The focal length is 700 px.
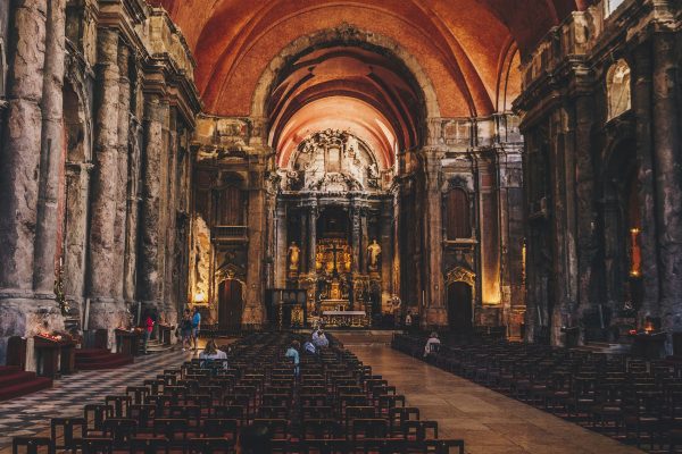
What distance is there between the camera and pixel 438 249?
3416cm

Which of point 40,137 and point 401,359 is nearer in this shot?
point 40,137

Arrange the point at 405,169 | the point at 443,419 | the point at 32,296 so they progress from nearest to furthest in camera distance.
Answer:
1. the point at 443,419
2. the point at 32,296
3. the point at 405,169

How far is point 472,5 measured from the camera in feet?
102

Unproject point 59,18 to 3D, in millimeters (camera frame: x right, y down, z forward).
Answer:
(-5523, -4094, 13734)

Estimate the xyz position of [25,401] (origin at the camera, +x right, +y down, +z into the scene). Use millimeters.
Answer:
(-4582, 2535, 10164)

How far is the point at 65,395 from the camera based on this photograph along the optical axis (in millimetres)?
10820

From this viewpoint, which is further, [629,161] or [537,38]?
[537,38]

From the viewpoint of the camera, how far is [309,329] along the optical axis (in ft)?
122

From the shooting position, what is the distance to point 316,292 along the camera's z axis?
5056cm

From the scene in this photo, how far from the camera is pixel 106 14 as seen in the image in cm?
1808

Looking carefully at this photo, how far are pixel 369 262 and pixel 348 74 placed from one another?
52.2 feet

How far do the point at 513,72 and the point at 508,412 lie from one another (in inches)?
1021

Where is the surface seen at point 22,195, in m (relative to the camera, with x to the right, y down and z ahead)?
(-5.69, -0.56, 12.48)

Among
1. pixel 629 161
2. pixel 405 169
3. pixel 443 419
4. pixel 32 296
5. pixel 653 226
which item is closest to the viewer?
pixel 443 419

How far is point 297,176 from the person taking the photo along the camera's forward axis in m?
54.8

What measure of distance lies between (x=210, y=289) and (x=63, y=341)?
66.7 ft

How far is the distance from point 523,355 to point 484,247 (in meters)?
19.7

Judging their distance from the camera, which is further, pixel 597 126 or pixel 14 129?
pixel 597 126

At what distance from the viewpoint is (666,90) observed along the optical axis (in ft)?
57.0

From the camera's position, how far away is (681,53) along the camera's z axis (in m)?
17.2

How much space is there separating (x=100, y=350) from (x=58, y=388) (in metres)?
4.56

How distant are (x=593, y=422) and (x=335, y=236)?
4569 cm
